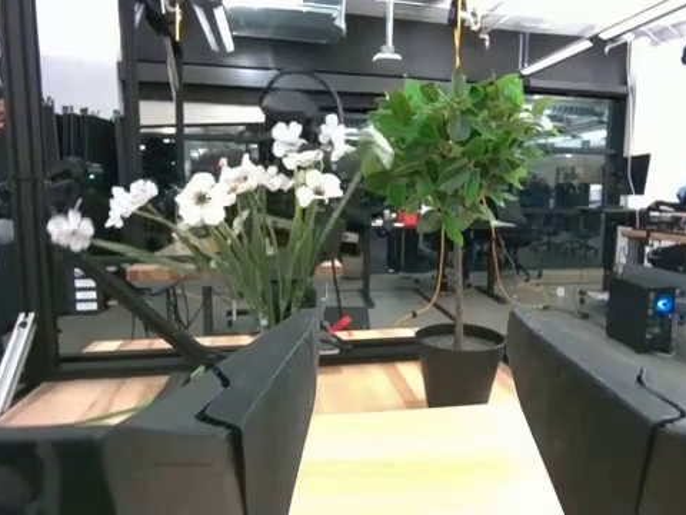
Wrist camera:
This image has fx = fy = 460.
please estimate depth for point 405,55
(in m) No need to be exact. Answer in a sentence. The camera is 4.8 meters from point 405,55.
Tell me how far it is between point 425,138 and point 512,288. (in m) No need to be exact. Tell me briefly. About 4.8 meters apart.
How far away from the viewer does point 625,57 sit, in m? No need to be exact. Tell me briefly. 5.1 meters or so.
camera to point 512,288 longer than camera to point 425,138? yep
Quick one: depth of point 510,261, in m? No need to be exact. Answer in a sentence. The depth is 5.1 meters.
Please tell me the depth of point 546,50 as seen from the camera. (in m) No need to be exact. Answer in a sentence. The camera is 4.9 meters from point 546,50.
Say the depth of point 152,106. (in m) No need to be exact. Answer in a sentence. The camera is 4.5 meters from point 152,106.
